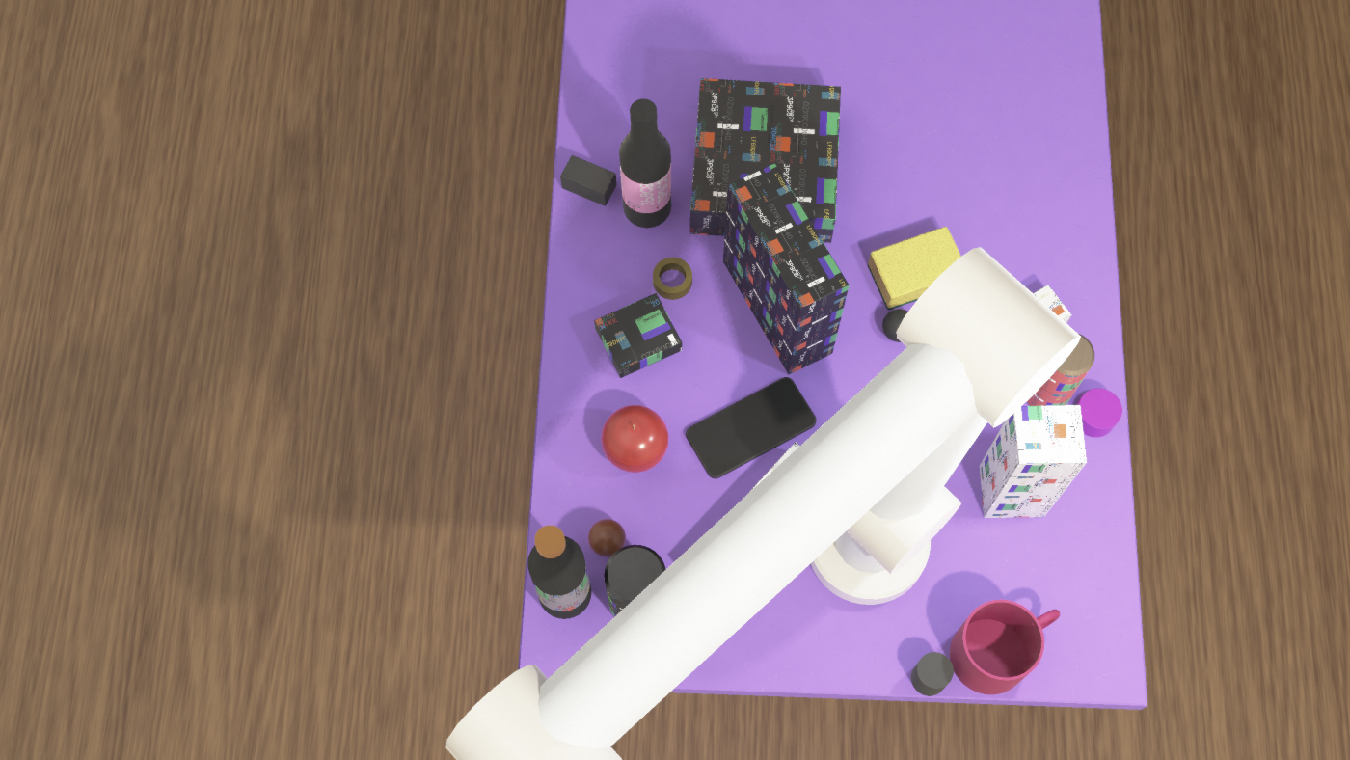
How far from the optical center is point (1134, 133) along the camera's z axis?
10.019 feet

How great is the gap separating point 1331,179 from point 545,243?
4.880 feet

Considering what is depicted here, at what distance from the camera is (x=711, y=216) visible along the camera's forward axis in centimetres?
191.5

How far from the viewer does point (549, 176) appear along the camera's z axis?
302.4 centimetres

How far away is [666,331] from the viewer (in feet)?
6.201

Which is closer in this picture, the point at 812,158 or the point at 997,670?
the point at 997,670

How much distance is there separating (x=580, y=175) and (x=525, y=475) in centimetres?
96.7

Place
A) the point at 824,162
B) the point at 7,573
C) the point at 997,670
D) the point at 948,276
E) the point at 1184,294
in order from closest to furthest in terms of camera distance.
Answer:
the point at 948,276, the point at 997,670, the point at 824,162, the point at 7,573, the point at 1184,294

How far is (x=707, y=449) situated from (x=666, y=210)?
307mm

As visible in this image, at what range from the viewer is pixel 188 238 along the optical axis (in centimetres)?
298.0

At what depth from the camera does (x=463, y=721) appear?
135.2 cm

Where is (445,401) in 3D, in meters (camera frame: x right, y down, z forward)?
(-0.411, 0.039, 2.864)

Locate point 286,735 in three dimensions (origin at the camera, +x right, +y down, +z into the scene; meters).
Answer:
(-0.645, 0.591, 2.655)

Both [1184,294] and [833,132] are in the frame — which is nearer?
[833,132]

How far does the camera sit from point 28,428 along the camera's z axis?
2848 millimetres

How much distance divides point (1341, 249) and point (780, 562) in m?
2.037

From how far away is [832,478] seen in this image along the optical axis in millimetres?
1324
